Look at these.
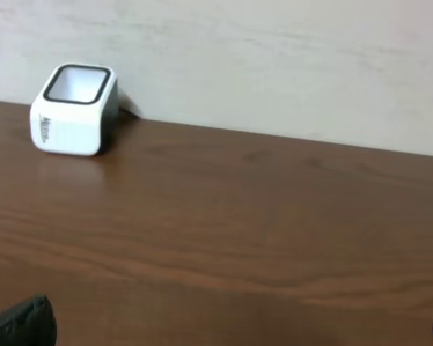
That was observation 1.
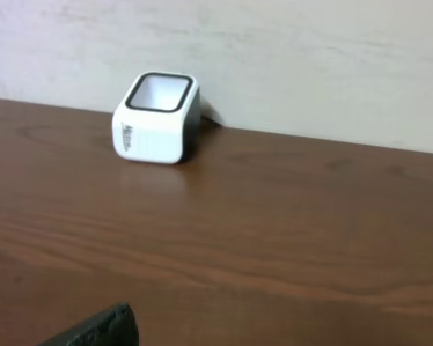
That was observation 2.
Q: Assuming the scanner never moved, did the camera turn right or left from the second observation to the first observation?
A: Right
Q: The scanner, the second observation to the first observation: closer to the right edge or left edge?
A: Left edge
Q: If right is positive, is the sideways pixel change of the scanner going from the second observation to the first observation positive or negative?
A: Negative
